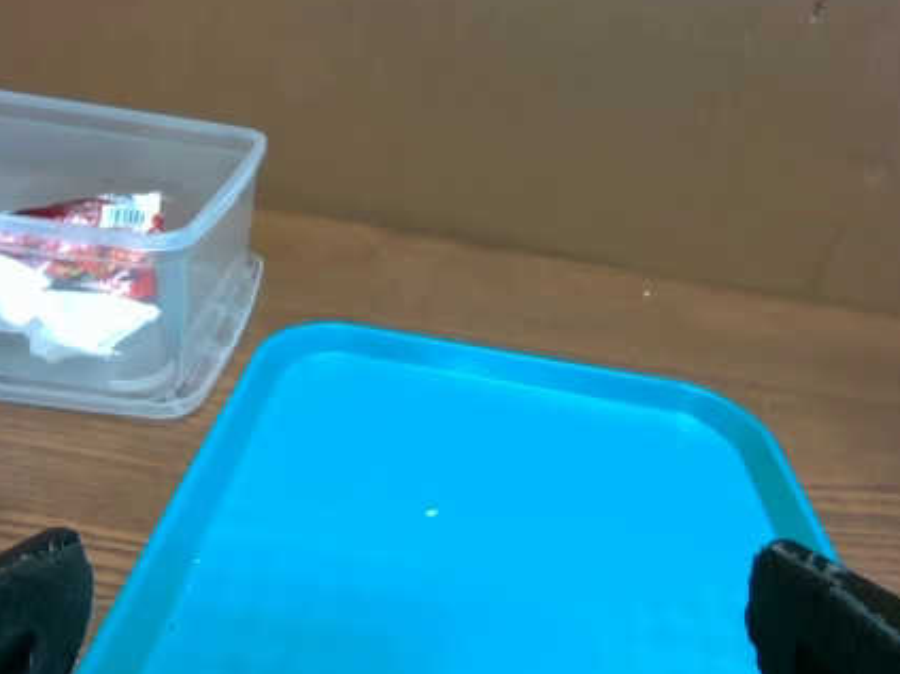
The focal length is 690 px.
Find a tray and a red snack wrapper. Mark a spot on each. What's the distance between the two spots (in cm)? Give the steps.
Tray: pixel (471, 521), depth ≈ 32.7 cm
Red snack wrapper: pixel (88, 266), depth ≈ 31.9 cm
Difference in the image plane ≈ 21.5 cm
Depth difference = 32.7 - 31.9 = 0.8 cm
Total distance = √(difference in the image plane² + depth difference²) = √(21.5² + 0.8²) = 21.5 cm
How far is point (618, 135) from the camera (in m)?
0.557
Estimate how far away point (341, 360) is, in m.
0.425
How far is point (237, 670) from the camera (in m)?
0.248
